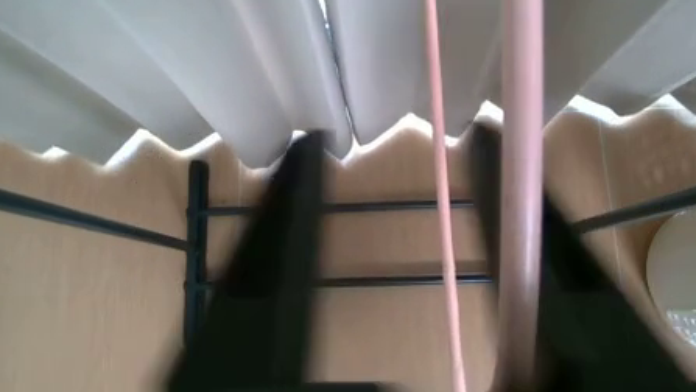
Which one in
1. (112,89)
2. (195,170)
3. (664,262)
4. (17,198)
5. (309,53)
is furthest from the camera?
(195,170)

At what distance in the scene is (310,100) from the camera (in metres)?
0.873

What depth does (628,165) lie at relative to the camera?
1.138m

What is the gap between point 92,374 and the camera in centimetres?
112.2

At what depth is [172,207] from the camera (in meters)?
1.196

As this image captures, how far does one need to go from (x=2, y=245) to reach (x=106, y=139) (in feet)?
1.204

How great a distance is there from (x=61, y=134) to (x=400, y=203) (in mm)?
725

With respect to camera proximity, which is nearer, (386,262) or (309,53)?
(309,53)

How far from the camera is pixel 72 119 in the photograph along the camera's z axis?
100.9cm

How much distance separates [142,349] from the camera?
1.129m

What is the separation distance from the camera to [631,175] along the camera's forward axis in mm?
1133

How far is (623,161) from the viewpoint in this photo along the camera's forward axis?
1.142m

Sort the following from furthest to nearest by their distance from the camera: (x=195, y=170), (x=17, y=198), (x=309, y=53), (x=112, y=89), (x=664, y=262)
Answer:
(x=195, y=170), (x=664, y=262), (x=112, y=89), (x=309, y=53), (x=17, y=198)

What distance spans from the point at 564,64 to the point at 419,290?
552 millimetres

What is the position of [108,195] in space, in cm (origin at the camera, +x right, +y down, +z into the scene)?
(-56.2, -0.3, 121.7)

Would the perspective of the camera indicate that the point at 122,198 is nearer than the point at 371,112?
No

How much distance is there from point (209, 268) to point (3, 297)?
472 mm

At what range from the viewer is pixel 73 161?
4.072 ft

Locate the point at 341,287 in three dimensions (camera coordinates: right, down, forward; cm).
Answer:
(-1.2, 19.6, 112.9)

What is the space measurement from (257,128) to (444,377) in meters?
0.635

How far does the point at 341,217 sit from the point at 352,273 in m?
0.125

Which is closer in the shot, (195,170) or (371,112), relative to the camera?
(371,112)

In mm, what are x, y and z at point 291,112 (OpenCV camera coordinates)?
(-111, -168, 1028)
